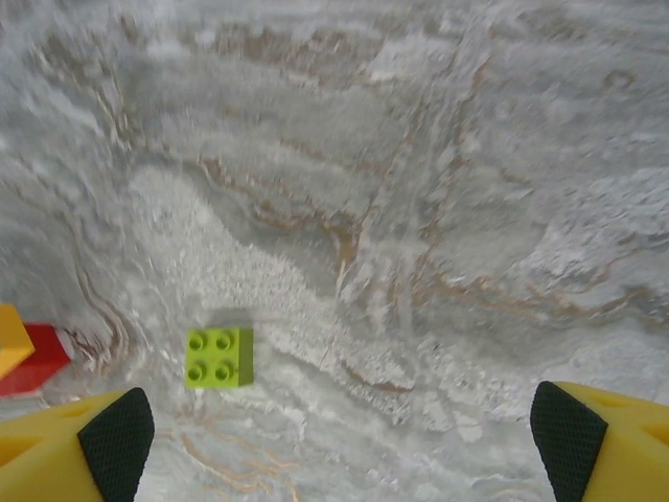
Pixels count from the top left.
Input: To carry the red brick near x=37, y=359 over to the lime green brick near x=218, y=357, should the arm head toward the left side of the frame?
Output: no
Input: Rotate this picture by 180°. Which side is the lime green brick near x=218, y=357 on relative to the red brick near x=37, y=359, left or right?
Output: left
